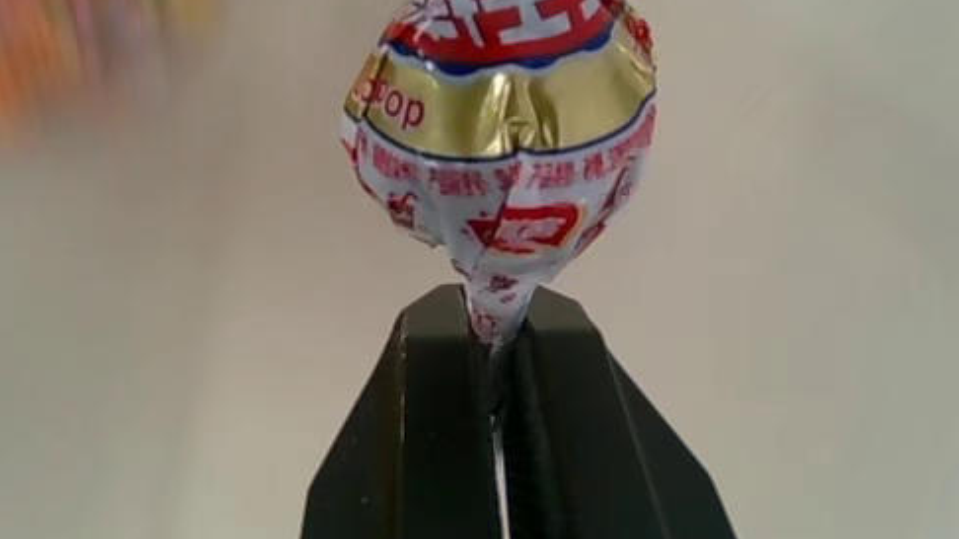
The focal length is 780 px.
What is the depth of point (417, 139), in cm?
7.3
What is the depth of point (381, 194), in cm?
7.8
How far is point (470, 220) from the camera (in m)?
0.07
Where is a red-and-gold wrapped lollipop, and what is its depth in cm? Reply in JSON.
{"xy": [500, 115], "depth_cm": 7.1}
